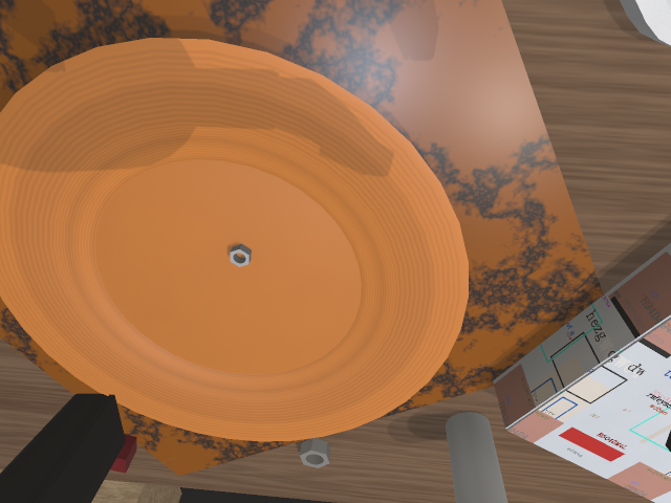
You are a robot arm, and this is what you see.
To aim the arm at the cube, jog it 6.4 in left and 7.7 in down.
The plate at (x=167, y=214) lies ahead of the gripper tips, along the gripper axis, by 5.6 in.
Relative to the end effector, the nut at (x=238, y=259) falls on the left.
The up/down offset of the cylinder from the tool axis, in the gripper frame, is 6.0 in down.
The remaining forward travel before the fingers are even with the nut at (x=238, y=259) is 5.6 in.
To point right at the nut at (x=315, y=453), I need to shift 1.1 in left and 7.4 in down.
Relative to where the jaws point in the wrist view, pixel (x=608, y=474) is 6.1 in down.
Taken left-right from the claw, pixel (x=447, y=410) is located 2.3 in right.
